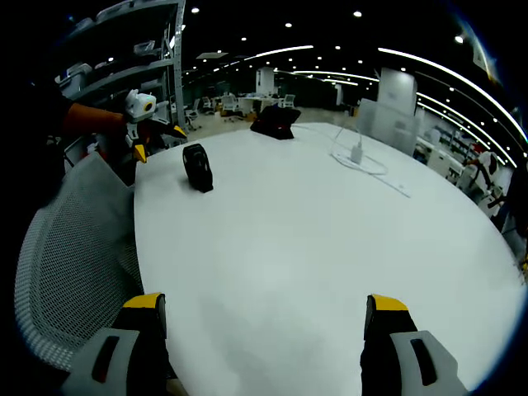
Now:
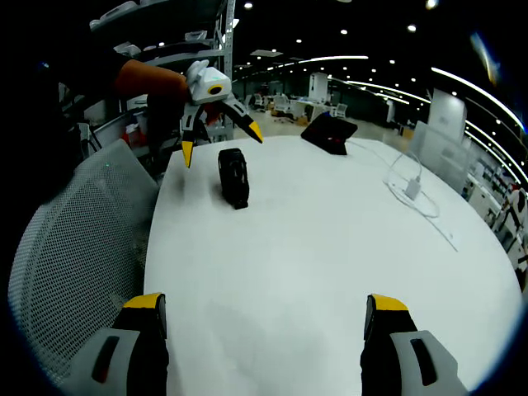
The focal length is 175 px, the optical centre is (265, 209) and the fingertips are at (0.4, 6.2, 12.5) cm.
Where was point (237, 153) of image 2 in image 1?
[198, 146]
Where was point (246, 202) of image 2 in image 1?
[211, 185]
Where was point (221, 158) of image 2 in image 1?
[185, 153]
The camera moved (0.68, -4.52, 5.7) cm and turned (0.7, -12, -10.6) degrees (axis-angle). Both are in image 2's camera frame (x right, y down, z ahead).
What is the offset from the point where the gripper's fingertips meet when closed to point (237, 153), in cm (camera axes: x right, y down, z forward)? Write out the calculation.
In image 1: (198, 146)
Lens distortion: too large to triangulate
Depth by eye ≈ 30.7 cm
Right of the camera ≈ -5.3 cm
Down from the camera ≈ -10.4 cm
From the fingertips = (right, down, depth) − fingertips = (-5.3, -10.4, 30.7) − (0.4, 6.2, 12.5) = (-5.7, -16.6, 18.2) cm
Is that point where the fingertips would close? no
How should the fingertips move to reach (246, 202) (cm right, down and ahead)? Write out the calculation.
In image 1: (211, 185)
Lens distortion: too large to triangulate
Depth by eye ≈ 31.2 cm
Right of the camera = (x − centre x) × depth ÷ focal length = (246 − 265) × 31.2 ÷ 175 = -3.4 cm
Down from the camera = (y − centre y) × depth ÷ focal length = (202 − 209) × 31.2 ÷ 175 = -1.2 cm
From the fingertips = (right, down, depth) − fingertips = (-3.4, -1.2, 31.2) − (0.4, 6.2, 12.5) = (-3.8, -7.4, 18.7) cm
Is that point where the fingertips would close? no
